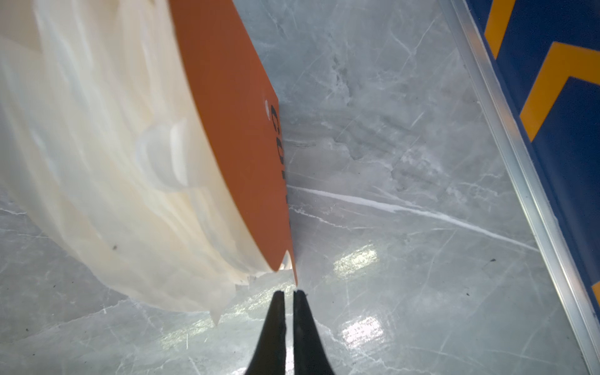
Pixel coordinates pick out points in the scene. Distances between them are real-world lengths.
what is distance between pixel [116, 335] and pixel [347, 96]
It's about 256 mm.
Of pixel [153, 177] and pixel [484, 290], is the latter farther from the camera? Write 1 for yes and 0 for no.
1
Could you estimate how far pixel [116, 335] is from the camera?
169 mm, roughly.
Report the depth value at pixel [448, 28].
I'd estimate 163 mm.
How far does the camera sit from pixel [347, 96]?
It's about 165 mm away.
